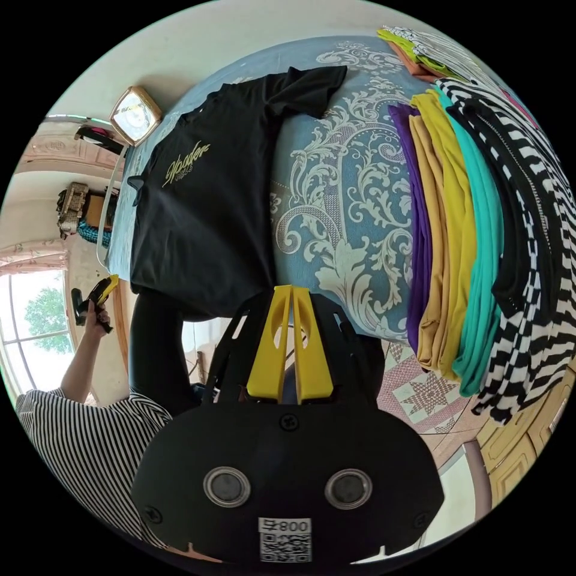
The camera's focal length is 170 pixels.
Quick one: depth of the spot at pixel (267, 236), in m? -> 0.329 m.
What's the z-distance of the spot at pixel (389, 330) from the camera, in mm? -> 265 mm.
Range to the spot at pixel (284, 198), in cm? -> 32.0 cm.
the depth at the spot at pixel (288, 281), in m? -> 0.323 m.
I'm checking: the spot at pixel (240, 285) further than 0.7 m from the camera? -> Nope.
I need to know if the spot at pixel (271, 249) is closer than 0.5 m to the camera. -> Yep.
